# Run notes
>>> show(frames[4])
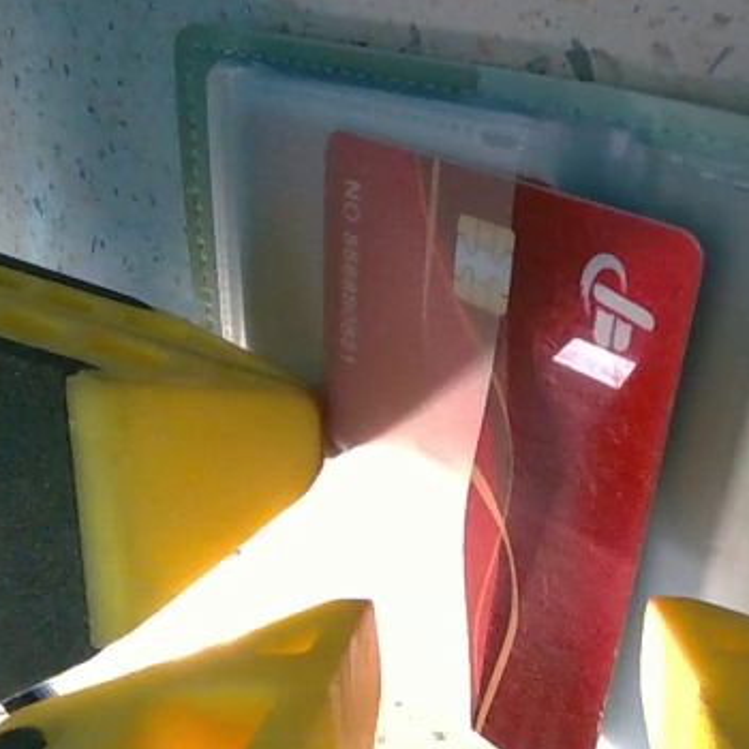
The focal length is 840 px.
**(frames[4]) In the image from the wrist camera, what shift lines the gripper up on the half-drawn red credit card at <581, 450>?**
Right by 0.009 metres; up by 0.015 metres

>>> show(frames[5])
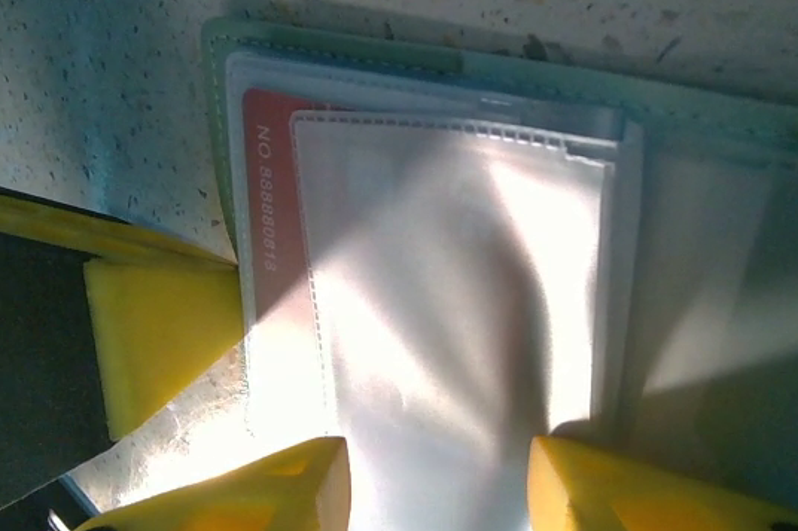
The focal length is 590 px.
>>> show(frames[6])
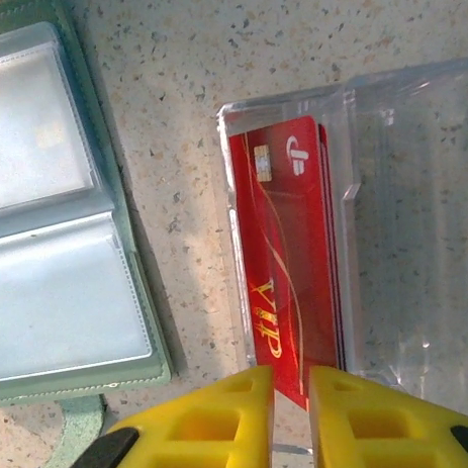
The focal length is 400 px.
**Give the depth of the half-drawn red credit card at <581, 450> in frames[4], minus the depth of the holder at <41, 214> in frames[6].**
-0.057 metres

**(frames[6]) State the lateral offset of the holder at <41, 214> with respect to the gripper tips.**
Left by 0.099 metres

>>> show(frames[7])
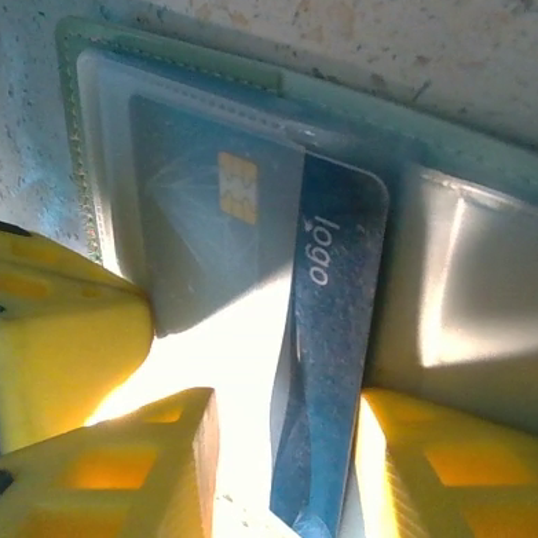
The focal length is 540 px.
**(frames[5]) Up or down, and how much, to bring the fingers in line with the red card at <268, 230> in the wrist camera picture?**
Up by 0.026 metres

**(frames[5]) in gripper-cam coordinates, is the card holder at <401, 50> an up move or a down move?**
Up

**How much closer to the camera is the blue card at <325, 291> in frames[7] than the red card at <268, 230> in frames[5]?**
0.025 metres

